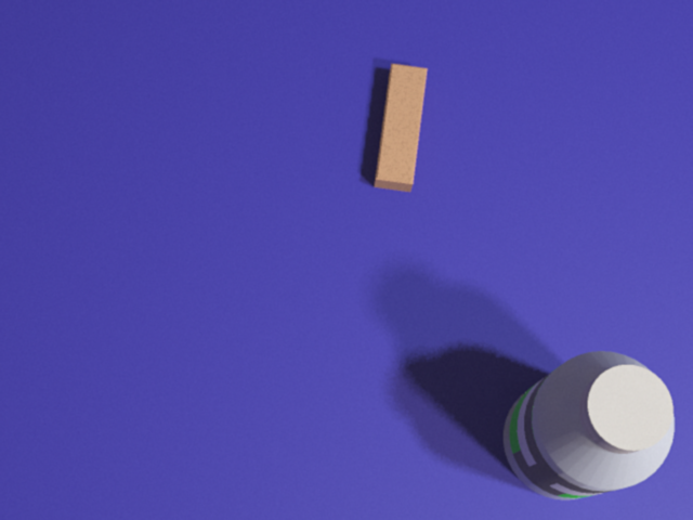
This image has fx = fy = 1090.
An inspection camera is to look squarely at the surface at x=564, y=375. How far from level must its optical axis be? 32°.
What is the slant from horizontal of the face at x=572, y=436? 58°.
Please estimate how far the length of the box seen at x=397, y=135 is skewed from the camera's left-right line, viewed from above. 82°.
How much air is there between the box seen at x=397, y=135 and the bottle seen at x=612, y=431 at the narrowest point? 10.6 cm.
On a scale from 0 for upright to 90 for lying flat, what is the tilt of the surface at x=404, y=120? 90°.
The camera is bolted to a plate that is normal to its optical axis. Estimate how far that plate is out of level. 16°.
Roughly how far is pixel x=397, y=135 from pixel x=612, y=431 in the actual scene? 18.6 cm.
